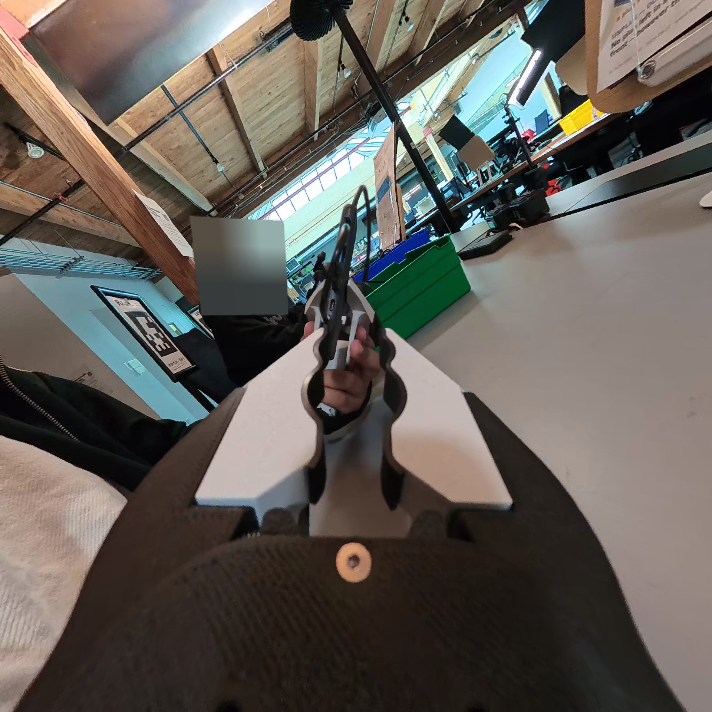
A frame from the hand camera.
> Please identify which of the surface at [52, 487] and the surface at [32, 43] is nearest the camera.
The surface at [52, 487].
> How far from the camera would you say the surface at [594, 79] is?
0.305 meters.
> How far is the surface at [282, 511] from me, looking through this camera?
0.060 meters.
